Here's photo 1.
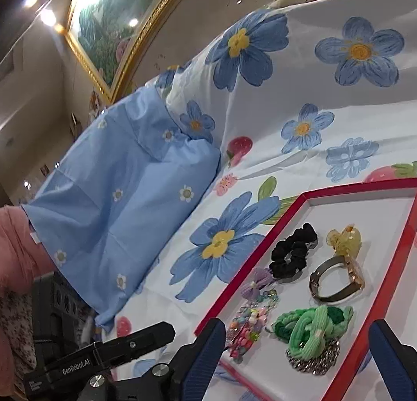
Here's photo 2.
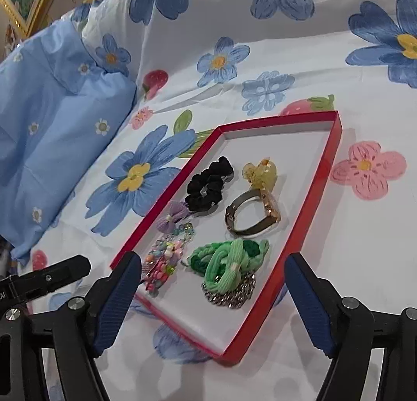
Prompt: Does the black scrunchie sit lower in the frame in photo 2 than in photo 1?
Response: No.

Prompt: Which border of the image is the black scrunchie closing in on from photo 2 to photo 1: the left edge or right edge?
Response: Right edge.

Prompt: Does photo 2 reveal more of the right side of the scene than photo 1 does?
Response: Yes.

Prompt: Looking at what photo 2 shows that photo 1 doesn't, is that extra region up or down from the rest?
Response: Down.

